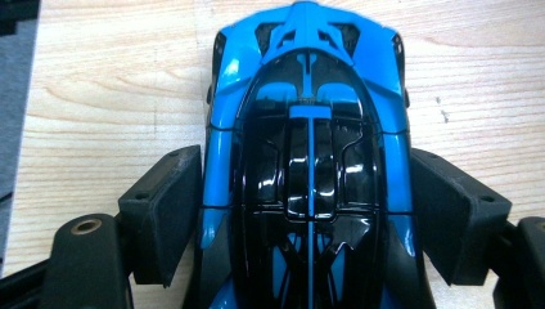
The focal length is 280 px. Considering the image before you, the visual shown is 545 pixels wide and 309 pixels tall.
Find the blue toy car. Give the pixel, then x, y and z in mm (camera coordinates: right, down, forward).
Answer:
(309, 160), at (9, 1, 71)

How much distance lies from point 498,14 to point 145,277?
178 mm

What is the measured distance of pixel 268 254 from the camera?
6.6cm

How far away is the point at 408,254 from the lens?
0.222ft

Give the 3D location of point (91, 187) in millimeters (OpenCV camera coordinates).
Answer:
(-71, 13, 108)

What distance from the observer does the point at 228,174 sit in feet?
0.244

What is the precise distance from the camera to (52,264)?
50mm

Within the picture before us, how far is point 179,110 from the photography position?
11.8 centimetres

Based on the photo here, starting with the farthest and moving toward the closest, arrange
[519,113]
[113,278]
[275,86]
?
[519,113], [275,86], [113,278]

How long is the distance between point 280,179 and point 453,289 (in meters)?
0.074

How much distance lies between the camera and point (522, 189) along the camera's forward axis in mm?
105

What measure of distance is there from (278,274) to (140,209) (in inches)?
1.38

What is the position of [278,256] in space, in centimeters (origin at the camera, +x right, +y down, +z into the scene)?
(0.1, 2.4, 6.6)

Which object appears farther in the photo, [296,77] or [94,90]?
[94,90]

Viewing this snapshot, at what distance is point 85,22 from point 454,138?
0.175 m

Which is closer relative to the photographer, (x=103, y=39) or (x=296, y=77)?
(x=296, y=77)

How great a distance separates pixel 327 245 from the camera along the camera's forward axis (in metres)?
0.066

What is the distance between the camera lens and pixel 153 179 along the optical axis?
0.072 meters
